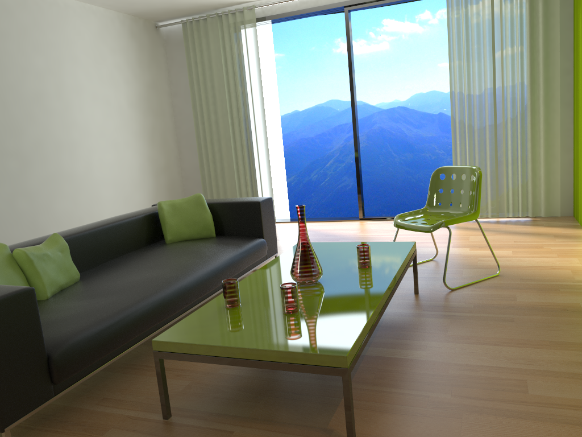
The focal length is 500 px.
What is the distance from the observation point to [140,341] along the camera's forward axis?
2525 millimetres

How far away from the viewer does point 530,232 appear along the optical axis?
15.2 feet

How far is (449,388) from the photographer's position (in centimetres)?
210

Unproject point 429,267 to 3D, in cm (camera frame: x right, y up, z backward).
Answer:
(106, -37, -384)

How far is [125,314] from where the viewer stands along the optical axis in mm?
2402

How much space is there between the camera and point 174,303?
2703 millimetres

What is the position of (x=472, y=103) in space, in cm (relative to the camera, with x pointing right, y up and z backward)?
(188, 119, -522)

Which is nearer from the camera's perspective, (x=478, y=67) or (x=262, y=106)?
(x=478, y=67)

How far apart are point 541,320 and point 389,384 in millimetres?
1071

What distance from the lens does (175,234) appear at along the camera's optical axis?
379 centimetres

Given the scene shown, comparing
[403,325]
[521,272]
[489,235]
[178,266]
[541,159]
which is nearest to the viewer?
[403,325]

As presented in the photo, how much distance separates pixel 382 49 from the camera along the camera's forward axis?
11433 mm

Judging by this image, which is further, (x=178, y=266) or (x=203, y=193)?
(x=203, y=193)

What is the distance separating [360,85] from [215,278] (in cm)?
948

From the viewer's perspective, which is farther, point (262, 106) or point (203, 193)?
point (203, 193)

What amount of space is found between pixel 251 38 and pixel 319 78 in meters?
6.05

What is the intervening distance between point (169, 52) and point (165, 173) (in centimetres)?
157

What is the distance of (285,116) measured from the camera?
38.7ft

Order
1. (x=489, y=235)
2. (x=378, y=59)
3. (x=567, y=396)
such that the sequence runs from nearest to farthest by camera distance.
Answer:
(x=567, y=396) < (x=489, y=235) < (x=378, y=59)

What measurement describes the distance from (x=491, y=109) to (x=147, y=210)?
354cm

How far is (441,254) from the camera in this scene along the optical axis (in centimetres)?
420

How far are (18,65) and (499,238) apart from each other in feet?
15.0

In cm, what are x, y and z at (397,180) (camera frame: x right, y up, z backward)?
(251, 90, -1188)
